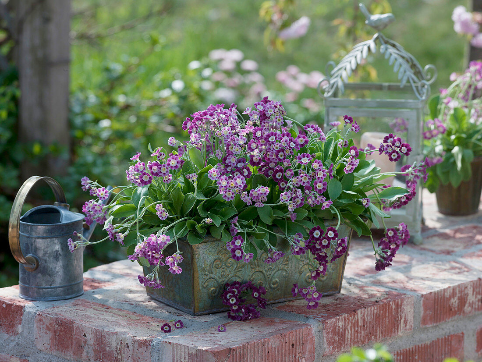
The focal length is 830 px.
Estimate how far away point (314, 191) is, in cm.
119.6
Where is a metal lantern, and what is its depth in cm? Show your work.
Pixel: (384, 104)
Edge pixels: (360, 4), (418, 243)
Size in the image = √((418 - 360)² + (243 - 4)²) = 246 px
True size ≈ 47.6 cm
Depth = focal length · true size / size in the image = 830 · 47.6 / 246 = 160.6 cm
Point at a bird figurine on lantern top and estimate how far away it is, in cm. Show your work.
Pixel: (376, 19)
Edge pixels: (358, 5), (389, 23)
Size in the image = √((389 - 358)² + (23 - 5)²) = 36 px
True size ≈ 6.9 cm
Depth = focal length · true size / size in the image = 830 · 6.9 / 36 = 159.1 cm
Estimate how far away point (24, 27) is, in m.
2.171
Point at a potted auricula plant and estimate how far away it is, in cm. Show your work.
Pixel: (250, 210)
Edge pixels: (70, 241), (422, 174)
Size in the image = √((422 - 70)² + (241 - 174)²) = 358 px
True size ≈ 52.7 cm
Depth = focal length · true size / size in the image = 830 · 52.7 / 358 = 122.2 cm
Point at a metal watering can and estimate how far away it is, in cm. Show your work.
Pixel: (47, 246)
Edge pixels: (36, 176), (54, 299)
Size in the image = √((54 - 36)² + (299 - 176)²) = 124 px
True size ≈ 19.4 cm
Depth = focal length · true size / size in the image = 830 · 19.4 / 124 = 129.9 cm
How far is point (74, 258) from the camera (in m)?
1.303
